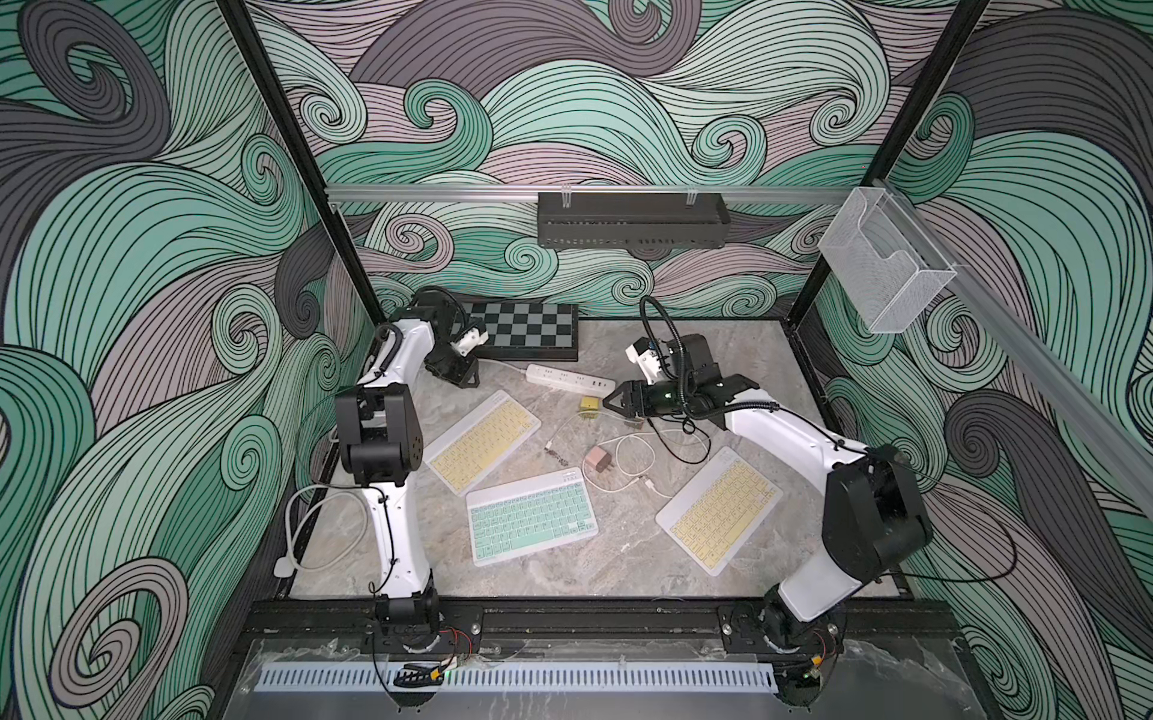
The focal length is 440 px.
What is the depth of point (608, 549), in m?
0.840
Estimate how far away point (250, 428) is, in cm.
77.6
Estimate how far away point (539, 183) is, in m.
0.976
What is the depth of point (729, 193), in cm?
96.4
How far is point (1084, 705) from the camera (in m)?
0.577
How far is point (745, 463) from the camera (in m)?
0.953
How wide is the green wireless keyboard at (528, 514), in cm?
13.9
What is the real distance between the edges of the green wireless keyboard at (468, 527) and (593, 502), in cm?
25.3
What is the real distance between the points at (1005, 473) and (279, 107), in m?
1.397
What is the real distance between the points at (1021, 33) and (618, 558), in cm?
106.9
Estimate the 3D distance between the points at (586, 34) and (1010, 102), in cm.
68.0
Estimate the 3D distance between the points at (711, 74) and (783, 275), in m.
0.567
